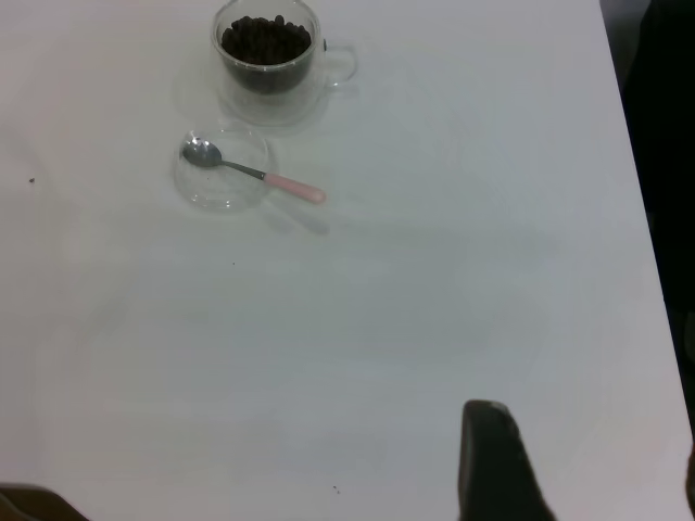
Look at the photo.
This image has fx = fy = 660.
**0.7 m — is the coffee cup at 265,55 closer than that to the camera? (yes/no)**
Yes

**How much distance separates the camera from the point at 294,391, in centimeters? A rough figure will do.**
47 cm

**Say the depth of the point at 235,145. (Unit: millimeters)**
565 mm

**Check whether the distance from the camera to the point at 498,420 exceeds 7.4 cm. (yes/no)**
Yes

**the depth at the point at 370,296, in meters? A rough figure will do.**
0.51 m

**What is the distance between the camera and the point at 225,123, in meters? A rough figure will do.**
0.58 m

